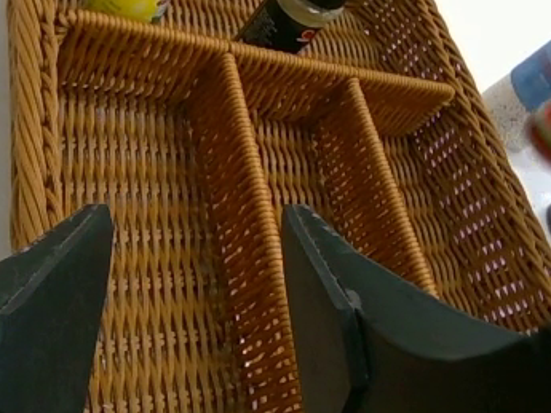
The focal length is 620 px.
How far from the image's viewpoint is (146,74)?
12.51 inches

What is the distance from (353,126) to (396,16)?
0.145 metres

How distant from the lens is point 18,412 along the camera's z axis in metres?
0.083

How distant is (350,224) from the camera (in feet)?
1.182

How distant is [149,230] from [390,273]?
21.9 cm

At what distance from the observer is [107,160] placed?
311mm

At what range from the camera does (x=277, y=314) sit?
268 millimetres

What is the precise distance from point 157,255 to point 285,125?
133 mm

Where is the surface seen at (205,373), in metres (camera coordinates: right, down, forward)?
(-0.032, 0.075, 0.286)

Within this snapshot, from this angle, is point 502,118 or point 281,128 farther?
point 502,118

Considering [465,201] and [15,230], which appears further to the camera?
[465,201]

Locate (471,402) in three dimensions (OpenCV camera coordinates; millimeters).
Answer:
(14, 14, 49)

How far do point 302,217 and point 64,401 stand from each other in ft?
0.188

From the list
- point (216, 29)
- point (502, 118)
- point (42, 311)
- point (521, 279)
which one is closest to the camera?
point (42, 311)

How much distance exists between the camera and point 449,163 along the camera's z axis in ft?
1.371

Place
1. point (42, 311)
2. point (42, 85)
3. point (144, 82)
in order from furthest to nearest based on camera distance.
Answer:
point (144, 82) > point (42, 85) > point (42, 311)

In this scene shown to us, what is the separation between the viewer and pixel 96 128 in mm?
315

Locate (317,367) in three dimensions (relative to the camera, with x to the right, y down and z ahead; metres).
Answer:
(0.006, 0.025, 0.102)

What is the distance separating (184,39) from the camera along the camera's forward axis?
0.988 feet

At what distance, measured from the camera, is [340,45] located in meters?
0.455

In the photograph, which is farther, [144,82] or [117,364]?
[144,82]

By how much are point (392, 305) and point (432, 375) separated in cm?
3.9

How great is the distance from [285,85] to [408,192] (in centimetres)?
12.0
